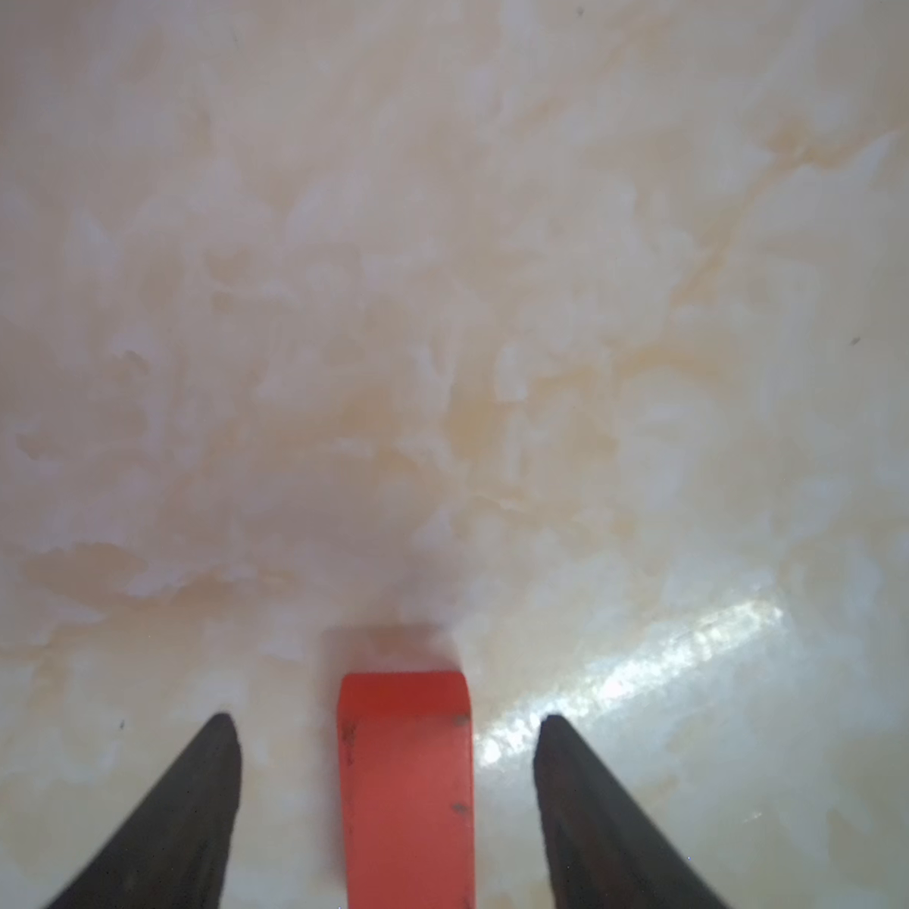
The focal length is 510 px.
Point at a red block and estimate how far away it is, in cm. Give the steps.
Pixel: (405, 727)
Opposite edges: (342, 792), (473, 789)
Apparent size = sqrt((473 - 342)**2 + (792 - 789)**2) = 131 px
Physical size ~ 2.8 cm
Distance from the camera = focal length * physical size / apparent size = 510 * 2.8 / 131 = 10.9 cm
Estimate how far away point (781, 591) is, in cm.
11.5
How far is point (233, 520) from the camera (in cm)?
11.8
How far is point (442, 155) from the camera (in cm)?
10.5
